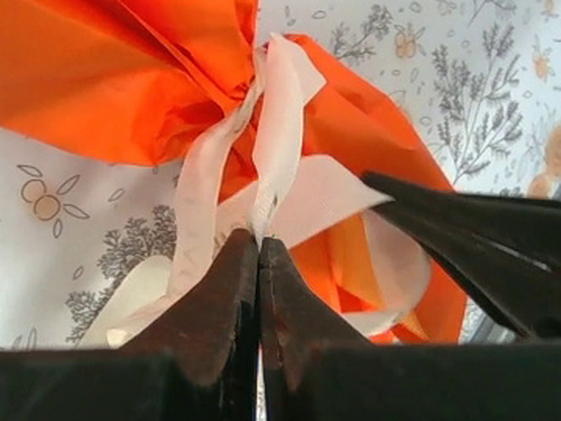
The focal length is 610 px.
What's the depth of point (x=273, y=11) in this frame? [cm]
Maybe 27 cm.
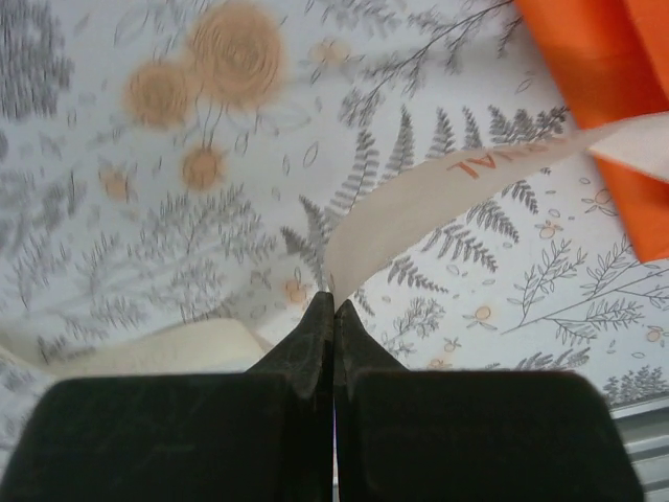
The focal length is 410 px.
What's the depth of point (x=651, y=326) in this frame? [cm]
Maybe 24 cm.
